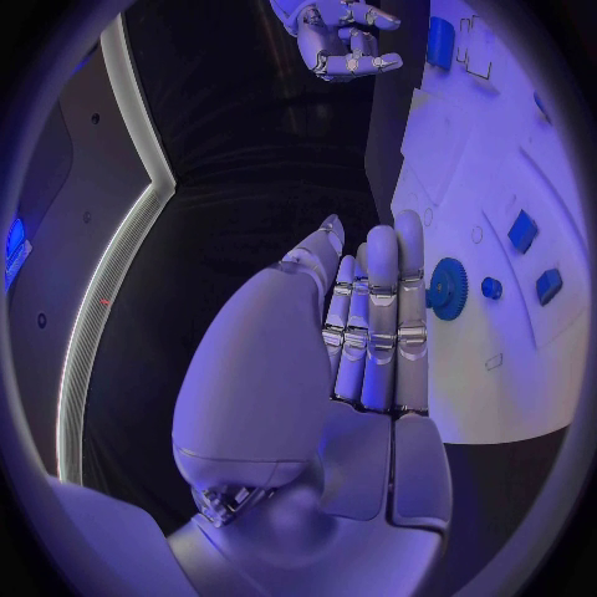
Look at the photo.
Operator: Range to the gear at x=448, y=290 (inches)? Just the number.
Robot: 5.6
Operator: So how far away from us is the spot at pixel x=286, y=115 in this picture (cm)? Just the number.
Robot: 84.8
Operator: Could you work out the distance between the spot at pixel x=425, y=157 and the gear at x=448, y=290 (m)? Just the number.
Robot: 0.161
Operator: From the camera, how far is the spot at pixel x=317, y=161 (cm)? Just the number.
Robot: 101.9
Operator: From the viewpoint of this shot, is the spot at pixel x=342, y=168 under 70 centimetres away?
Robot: No.
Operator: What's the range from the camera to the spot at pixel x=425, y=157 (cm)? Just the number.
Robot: 17.1
